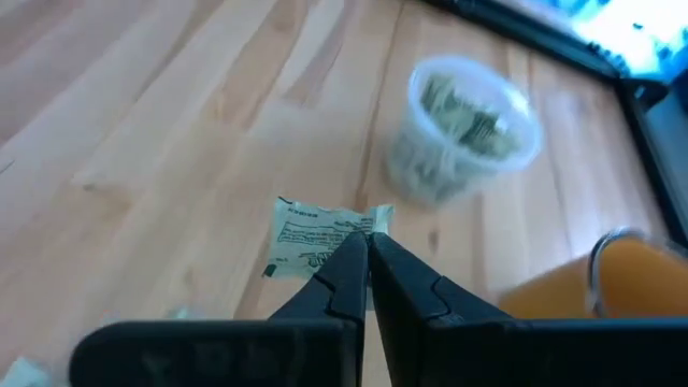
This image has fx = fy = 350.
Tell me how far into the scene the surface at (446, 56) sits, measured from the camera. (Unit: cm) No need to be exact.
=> 43 centimetres or so.
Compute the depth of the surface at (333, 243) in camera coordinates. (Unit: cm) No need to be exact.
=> 11 centimetres.
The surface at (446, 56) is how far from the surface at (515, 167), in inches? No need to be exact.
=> That's roughly 10 inches.
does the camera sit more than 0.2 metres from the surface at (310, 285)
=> no
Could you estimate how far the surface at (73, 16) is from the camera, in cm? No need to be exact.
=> Approximately 29 centimetres.
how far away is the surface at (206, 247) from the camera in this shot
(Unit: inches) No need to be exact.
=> Maybe 9 inches.
